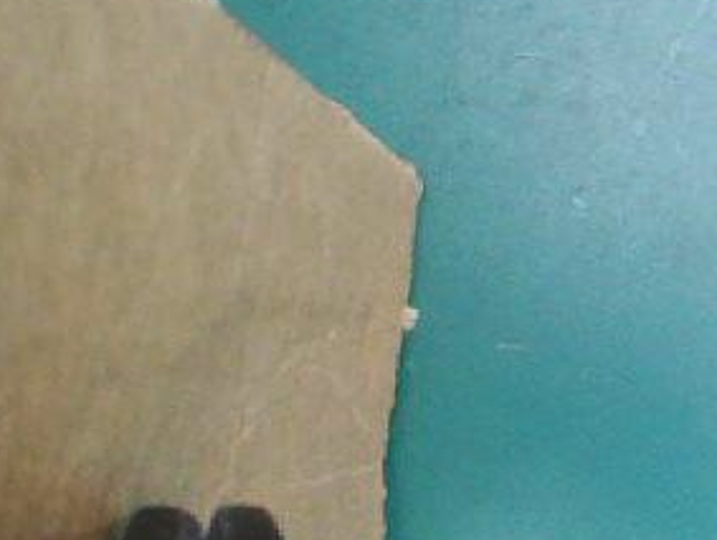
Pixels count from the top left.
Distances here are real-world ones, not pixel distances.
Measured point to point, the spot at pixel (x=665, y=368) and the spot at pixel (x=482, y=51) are 66 millimetres apart.
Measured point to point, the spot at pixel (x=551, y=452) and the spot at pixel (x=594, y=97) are 65 millimetres apart.
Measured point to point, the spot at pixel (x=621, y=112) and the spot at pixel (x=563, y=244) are 26 millimetres apart.
